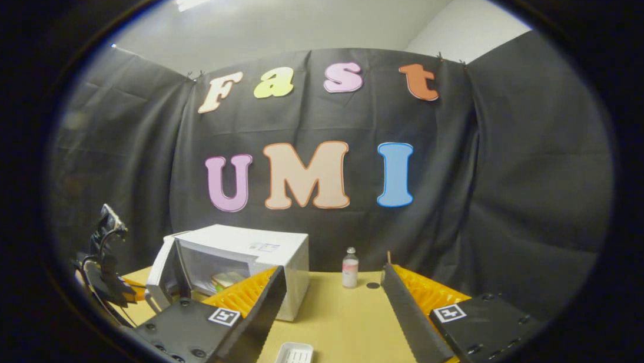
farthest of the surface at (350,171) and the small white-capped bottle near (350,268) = surface at (350,171)
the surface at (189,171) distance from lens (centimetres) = 90.9
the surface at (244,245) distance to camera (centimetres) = 50.3
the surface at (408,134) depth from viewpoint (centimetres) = 77.9
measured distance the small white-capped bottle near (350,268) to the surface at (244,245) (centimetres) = 41.4
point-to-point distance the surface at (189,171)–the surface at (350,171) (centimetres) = 91.4
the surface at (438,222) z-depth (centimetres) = 75.1
